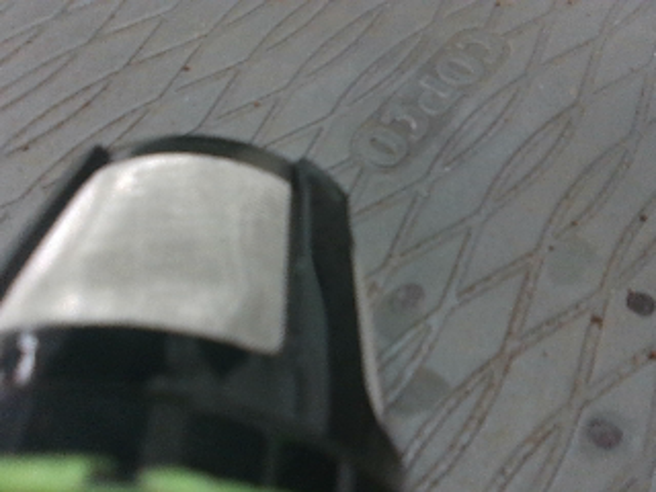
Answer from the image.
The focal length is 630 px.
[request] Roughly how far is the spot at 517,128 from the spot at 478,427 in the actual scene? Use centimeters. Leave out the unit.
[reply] 4.9
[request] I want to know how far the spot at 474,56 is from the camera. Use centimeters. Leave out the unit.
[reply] 10.9
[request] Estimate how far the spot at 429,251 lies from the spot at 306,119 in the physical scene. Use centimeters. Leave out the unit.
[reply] 3.1
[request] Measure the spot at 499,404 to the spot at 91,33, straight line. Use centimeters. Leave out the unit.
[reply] 9.4
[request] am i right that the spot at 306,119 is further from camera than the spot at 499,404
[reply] Yes.
